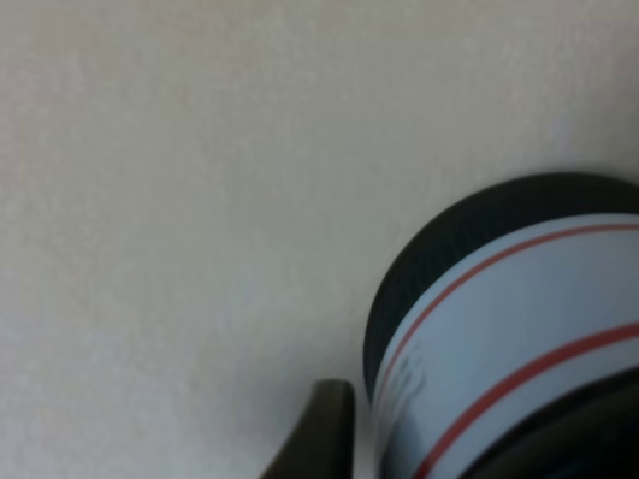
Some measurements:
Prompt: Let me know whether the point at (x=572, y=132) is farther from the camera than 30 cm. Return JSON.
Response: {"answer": false}

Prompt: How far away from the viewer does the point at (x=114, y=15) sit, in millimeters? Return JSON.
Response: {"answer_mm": 175}

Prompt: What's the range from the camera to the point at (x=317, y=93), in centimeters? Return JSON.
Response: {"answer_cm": 17.4}

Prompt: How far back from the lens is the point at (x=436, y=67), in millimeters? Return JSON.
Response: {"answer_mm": 170}

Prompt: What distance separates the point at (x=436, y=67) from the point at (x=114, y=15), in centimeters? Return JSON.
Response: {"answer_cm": 7.6}

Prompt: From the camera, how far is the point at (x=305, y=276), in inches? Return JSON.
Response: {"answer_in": 7.3}

